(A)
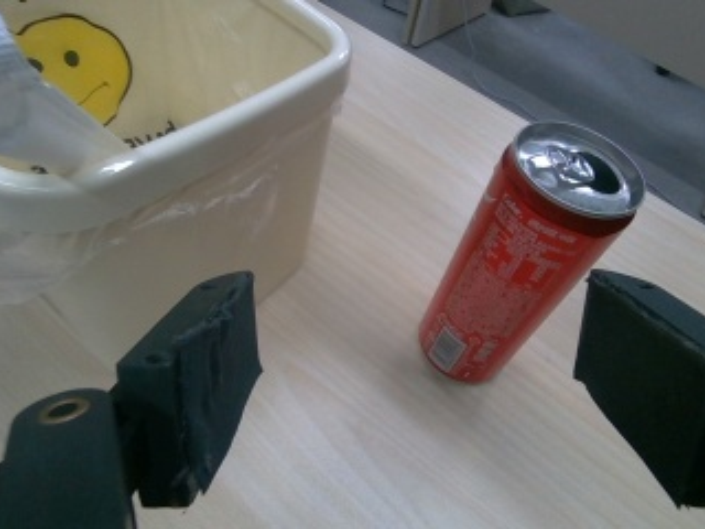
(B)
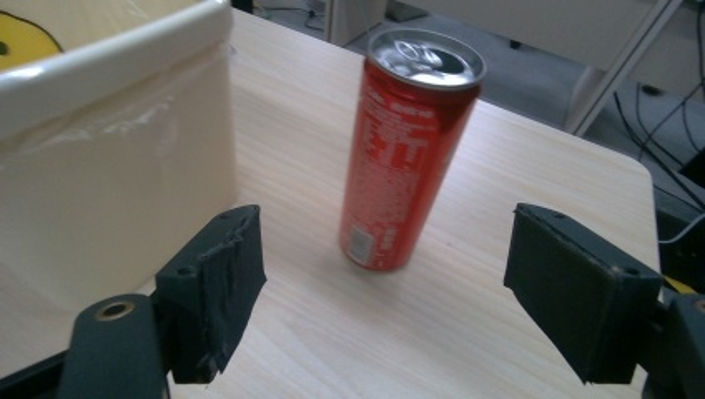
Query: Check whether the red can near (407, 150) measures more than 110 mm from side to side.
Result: No
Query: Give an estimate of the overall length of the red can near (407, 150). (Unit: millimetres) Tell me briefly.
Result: 149 mm end to end.
